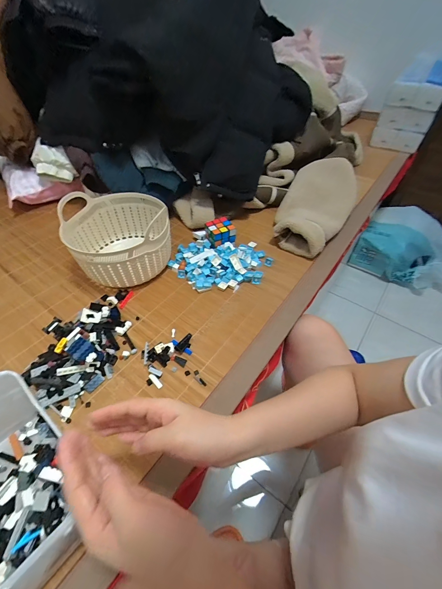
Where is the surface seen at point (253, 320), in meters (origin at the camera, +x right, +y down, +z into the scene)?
(0.068, 0.055, 0.552)

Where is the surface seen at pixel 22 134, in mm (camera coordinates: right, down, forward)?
(-545, -439, 729)

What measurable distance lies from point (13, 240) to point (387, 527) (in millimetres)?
938

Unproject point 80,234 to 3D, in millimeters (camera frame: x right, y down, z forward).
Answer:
(-336, -144, 635)

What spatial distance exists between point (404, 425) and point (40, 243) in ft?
2.809

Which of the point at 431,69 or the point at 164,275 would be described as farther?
the point at 431,69

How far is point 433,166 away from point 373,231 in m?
0.350

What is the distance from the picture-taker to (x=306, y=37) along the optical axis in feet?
4.425

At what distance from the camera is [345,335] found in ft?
3.982

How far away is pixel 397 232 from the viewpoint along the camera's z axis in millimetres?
1239

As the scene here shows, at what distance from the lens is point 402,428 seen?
0.259 meters

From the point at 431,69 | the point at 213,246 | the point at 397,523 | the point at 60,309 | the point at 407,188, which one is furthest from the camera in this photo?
the point at 407,188

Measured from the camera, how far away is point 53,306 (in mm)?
579

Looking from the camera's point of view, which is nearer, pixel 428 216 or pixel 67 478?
pixel 67 478

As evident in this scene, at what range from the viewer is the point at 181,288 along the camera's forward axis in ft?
1.986

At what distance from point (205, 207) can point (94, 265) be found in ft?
1.156

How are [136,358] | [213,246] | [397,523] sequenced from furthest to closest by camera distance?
[213,246] → [136,358] → [397,523]

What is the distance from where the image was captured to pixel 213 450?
254 millimetres

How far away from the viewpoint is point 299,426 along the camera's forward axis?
1.014 feet

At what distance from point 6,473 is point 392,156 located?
1.477 m

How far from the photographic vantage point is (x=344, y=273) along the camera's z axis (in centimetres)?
130.2

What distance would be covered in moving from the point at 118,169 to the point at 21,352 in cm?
48.7

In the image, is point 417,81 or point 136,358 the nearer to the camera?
point 136,358
